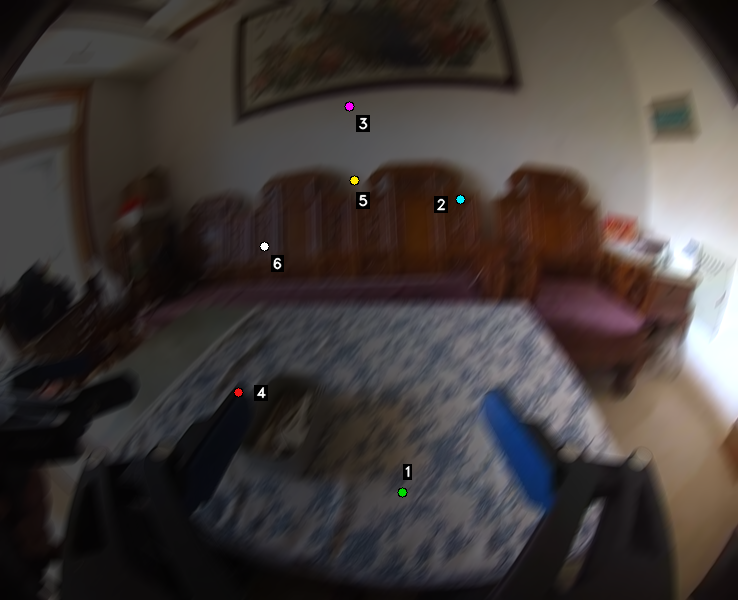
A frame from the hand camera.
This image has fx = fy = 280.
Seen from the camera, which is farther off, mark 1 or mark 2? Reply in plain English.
Checking mark 1 against mark 2, the farther from the camera turns out to be mark 2.

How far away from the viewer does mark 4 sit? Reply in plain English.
Mark 4 is at a depth of 0.10 metres.

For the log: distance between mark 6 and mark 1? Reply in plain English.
From mark 6 to mark 1 it is 1.69 metres.

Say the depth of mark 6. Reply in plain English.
Measured from the camera, mark 6 is 1.72 metres away.

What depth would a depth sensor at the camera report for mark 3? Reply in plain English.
The estimated depth of mark 3 from the camera is 1.38 metres.

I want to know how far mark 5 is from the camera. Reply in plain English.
Mark 5 appears at a camera distance of 1.56 metres.

